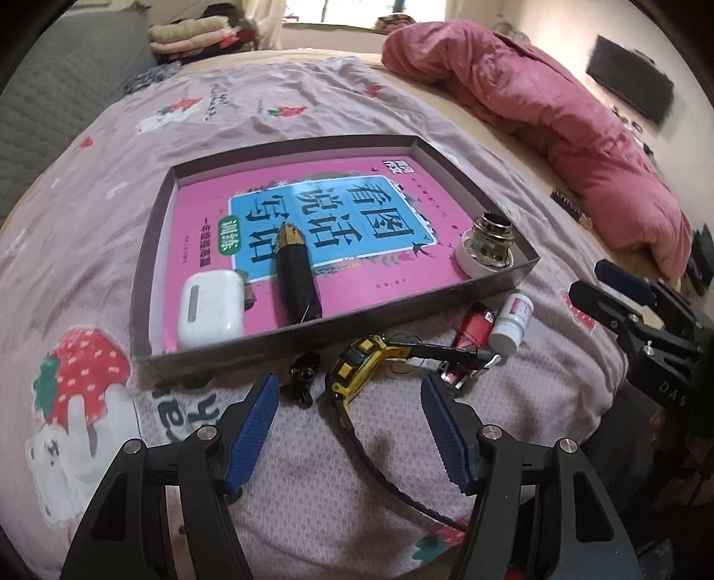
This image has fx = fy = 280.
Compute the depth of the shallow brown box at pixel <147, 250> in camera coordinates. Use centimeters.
16.4 cm
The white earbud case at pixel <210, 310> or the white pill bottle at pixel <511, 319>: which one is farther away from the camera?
the white pill bottle
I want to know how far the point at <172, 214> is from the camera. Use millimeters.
215 mm
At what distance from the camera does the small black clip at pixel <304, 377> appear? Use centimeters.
15.5 cm
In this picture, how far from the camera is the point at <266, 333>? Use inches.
5.3 in
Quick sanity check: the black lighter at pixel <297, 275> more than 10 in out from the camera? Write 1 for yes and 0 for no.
0
